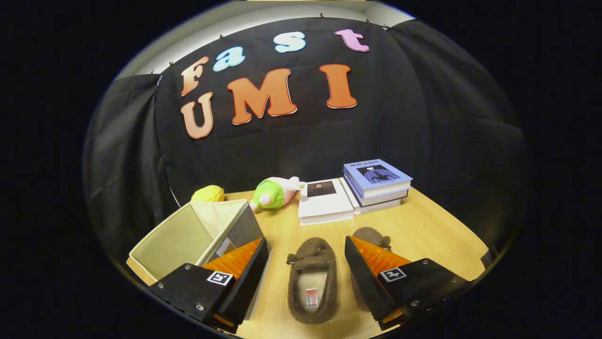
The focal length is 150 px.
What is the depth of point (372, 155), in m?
0.786
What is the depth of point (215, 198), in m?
0.582
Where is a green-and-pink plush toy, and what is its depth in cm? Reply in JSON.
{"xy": [276, 189], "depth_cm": 48.6}
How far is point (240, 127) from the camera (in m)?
0.735
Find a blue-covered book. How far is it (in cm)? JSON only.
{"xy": [377, 179], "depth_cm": 40.1}
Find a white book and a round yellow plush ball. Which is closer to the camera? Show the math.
White book: at (325, 205), depth ~ 43.8 cm
Round yellow plush ball: at (209, 194), depth ~ 57.6 cm
Compare the depths: 43.8 < 57.6
Closer: white book
